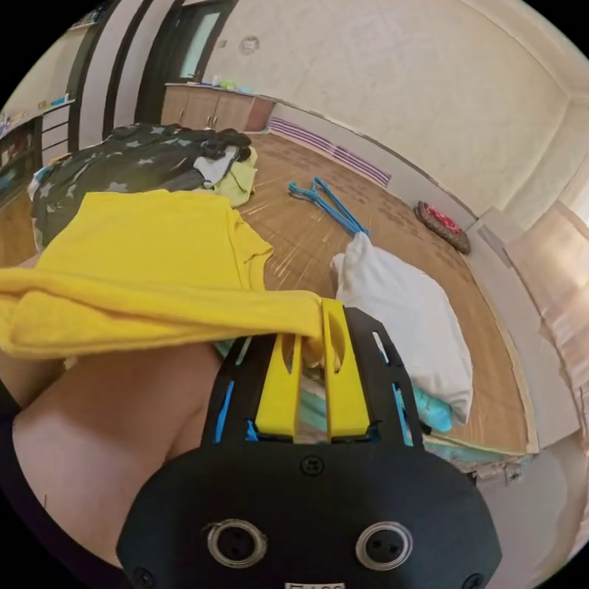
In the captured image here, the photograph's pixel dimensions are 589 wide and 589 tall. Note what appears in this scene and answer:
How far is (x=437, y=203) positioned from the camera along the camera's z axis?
5.172ft

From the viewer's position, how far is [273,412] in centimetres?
6.3

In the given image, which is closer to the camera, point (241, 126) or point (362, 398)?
point (362, 398)

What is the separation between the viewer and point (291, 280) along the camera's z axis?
1.328 feet

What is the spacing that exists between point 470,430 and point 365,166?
6.637 ft

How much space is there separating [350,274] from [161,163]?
55.8 cm

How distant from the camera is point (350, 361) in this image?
0.078 metres

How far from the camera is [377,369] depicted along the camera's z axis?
2.88 inches

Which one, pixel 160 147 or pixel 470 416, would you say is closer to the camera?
pixel 470 416

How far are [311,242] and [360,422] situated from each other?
0.515 m

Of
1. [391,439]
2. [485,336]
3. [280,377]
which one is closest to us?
[391,439]

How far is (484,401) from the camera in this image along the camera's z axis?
0.388 m

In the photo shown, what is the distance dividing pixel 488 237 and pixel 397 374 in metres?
2.124

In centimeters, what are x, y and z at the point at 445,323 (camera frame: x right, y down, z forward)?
(27.3, 5.1, 31.1)

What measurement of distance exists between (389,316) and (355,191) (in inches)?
45.14

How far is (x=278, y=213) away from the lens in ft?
1.879

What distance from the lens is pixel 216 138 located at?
0.527 m

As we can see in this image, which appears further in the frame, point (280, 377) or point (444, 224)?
point (444, 224)

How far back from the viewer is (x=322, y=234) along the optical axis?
598 millimetres

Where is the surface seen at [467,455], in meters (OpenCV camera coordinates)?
(0.442, 0.416, 0.308)

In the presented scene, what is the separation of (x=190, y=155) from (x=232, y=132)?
0.593 feet

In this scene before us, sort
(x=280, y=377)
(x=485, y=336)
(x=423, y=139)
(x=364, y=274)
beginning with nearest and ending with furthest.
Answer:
(x=280, y=377) < (x=364, y=274) < (x=485, y=336) < (x=423, y=139)

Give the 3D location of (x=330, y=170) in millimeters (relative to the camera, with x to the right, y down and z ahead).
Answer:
(237, -868, 1294)
